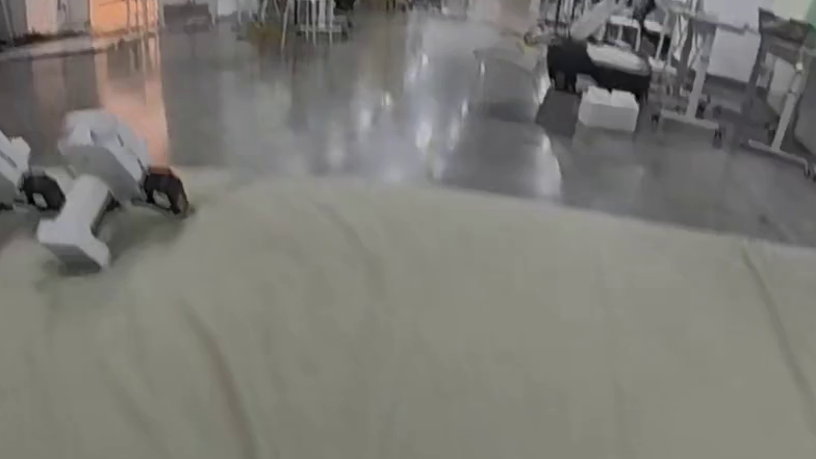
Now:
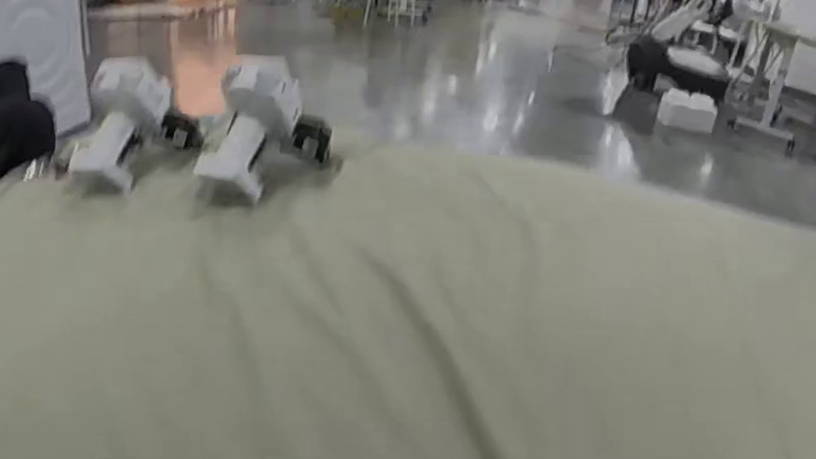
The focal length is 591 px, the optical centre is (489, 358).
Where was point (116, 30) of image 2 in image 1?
[40, 68]
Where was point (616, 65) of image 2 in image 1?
[539, 67]
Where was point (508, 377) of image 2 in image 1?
[322, 453]
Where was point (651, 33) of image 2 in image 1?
[570, 32]
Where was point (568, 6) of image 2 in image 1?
[496, 10]
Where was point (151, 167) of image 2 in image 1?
[11, 234]
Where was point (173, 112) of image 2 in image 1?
[31, 175]
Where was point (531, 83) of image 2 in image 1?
[463, 92]
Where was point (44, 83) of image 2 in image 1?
out of view
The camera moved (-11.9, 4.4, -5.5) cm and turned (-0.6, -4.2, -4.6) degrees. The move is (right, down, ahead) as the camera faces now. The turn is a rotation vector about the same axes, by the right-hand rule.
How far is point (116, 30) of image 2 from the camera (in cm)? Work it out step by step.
Same point in image 1: (40, 68)
Lens distortion: too large to triangulate
Depth by eye ≈ 423.3 cm
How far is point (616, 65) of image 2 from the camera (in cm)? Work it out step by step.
Same point in image 1: (539, 67)
Lens distortion: too large to triangulate
Depth by eye ≈ 430.7 cm
